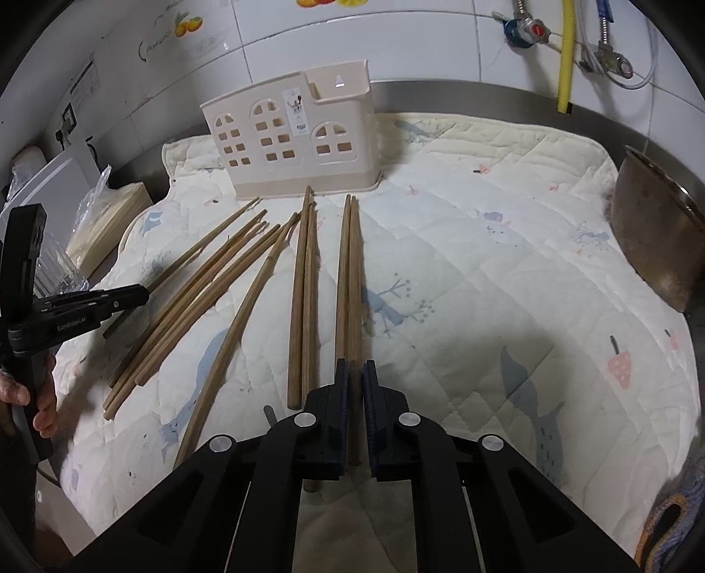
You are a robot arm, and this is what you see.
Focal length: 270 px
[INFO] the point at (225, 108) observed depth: 21.7 cm.
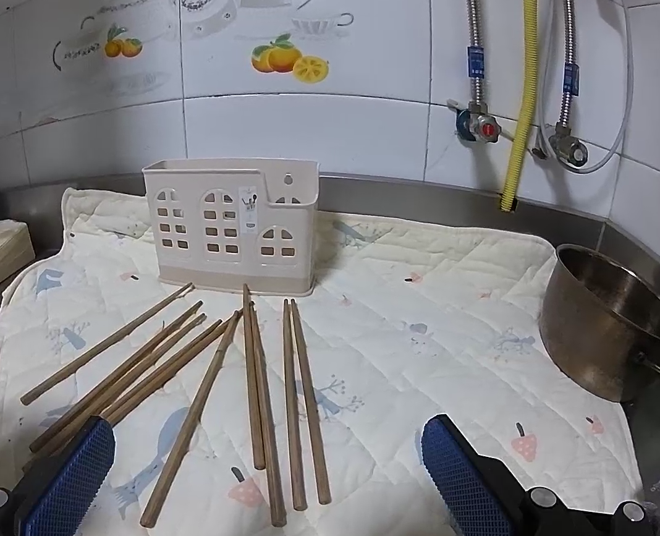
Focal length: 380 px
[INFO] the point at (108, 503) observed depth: 17.5 cm.
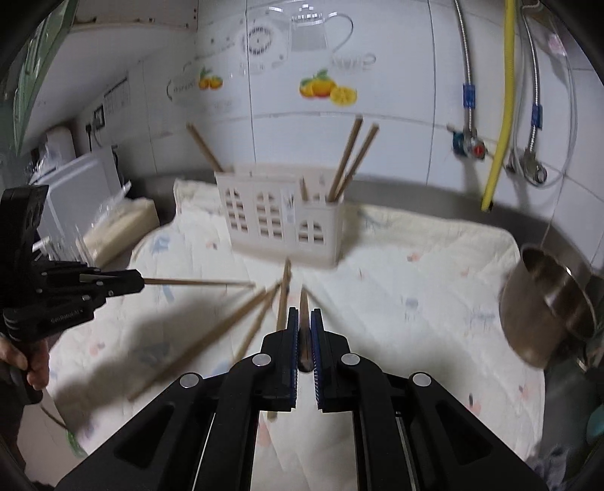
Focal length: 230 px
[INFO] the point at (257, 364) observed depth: 7.3 cm.
